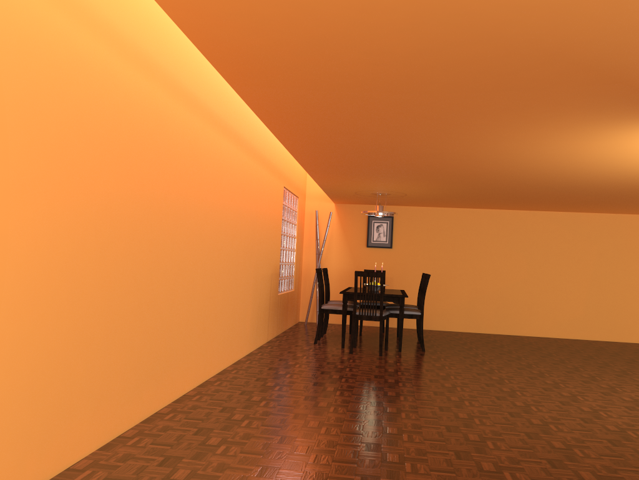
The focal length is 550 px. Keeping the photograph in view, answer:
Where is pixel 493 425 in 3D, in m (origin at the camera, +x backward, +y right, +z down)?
(-3.12, 0.98, 1.04)

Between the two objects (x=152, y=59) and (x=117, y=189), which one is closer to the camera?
(x=117, y=189)

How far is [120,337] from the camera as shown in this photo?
8.54ft

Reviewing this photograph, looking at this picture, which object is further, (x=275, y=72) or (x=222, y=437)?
(x=222, y=437)

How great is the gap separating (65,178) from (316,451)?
1.60 metres

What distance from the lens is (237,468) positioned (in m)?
2.30

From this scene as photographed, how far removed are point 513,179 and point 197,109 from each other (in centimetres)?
302

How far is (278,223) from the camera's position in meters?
6.12

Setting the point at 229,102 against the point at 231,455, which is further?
the point at 229,102

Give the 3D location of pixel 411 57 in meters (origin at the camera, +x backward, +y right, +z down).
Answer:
(-2.25, 0.37, -0.74)

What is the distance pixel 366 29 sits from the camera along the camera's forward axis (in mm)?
1997

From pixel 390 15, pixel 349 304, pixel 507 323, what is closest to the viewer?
pixel 390 15

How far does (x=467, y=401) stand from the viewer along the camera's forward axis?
12.0 ft

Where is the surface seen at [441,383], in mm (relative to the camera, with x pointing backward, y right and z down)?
(-4183, 922, 1083)

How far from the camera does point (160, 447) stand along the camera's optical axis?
2.49 metres

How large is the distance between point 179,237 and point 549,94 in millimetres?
2135

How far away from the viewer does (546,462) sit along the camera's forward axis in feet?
8.36

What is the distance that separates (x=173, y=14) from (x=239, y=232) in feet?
8.98

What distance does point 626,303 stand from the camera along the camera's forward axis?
7408 mm

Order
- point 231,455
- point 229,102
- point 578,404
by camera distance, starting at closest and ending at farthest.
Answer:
point 231,455, point 578,404, point 229,102

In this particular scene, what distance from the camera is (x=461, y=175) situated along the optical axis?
197 inches

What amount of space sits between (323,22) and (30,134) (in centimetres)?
108

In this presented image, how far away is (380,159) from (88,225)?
2669mm
